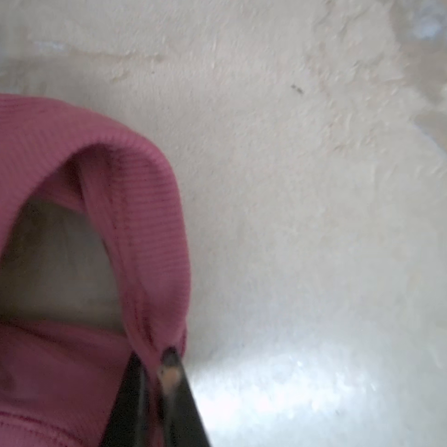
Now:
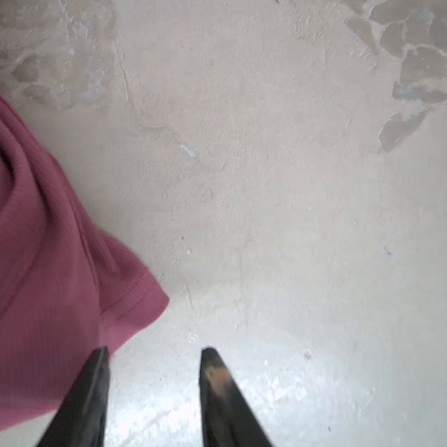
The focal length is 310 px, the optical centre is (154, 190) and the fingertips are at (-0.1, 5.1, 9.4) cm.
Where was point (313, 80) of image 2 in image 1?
[354, 217]
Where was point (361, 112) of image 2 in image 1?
[430, 264]
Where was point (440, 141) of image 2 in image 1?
out of view
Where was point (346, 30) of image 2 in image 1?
[413, 132]
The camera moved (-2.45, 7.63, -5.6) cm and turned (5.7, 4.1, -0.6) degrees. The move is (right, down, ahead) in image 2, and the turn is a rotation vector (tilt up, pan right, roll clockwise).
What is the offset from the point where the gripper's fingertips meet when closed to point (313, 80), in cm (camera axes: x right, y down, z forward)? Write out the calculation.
Match in image 1: (354, 217)
Lens distortion: small
Without the rotation = (354, 217) rotated by (-5.7, -4.1, 0.6) degrees = (326, 249)
Shift in y = 249 − 80 = 169 px
Pixels from centre = 249 − 190 = 59 px
Depth = (focal length × move down − pixels from centre × move ahead) / shift = (310 × 7.63 − 59 × (-5.6)) / 169 = (2365.3 − (-330.4)) / 169 = 2695.7 / 169 = 16.0 cm
Right of the camera ≈ 8.2 cm
Down from the camera ≈ -5.3 cm
From the fingertips = (right, down, depth) − fingertips = (8.2, -5.3, 16.0) − (-0.1, 5.1, 9.4) = (8.3, -10.4, 6.6) cm
Between the fingers? no
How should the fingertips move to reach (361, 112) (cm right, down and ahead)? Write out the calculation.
Match in image 1: (430, 264)
Lens distortion: small
Without the rotation = (430, 264) rotated by (-5.7, -4.1, 0.6) degrees = (399, 295)
Shift in y = 295 − 112 = 183 px
Pixels from centre = 295 − 190 = 105 px
Depth = (focal length × move down − pixels from centre × move ahead) / shift = (310 × 7.63 − 105 × (-5.6)) / 183 = (2365.3 − (-588)) / 183 = 2953.3 / 183 = 16.1 cm
Right of the camera ≈ 10.8 cm
Down from the camera ≈ -3.8 cm
From the fingertips = (right, down, depth) − fingertips = (10.8, -3.8, 16.1) − (-0.1, 5.1, 9.4) = (10.9, -8.9, 6.7) cm
Between the fingers? no
